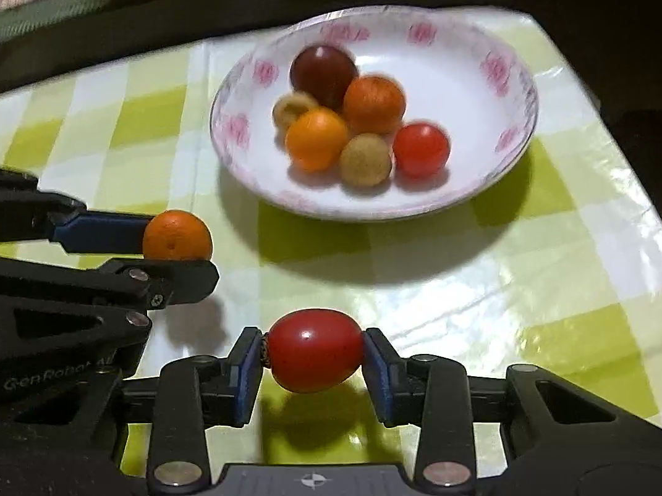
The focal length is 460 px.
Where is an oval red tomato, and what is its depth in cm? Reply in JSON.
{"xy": [314, 349], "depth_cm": 13.3}
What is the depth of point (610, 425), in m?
0.060
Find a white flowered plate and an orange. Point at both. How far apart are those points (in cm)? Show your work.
White flowered plate: pixel (518, 83), depth ≈ 23.6 cm
Orange: pixel (178, 235), depth ≈ 18.2 cm
Offset in the image plane ≈ 19.2 cm
Depth offset = 23.6 − 18.2 = 5.4 cm
Straight-line distance = √(offset in the image plane² + depth offset²) = √(19.2² + 5.4²) = 19.9 cm
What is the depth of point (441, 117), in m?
0.263
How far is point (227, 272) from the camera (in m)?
0.231
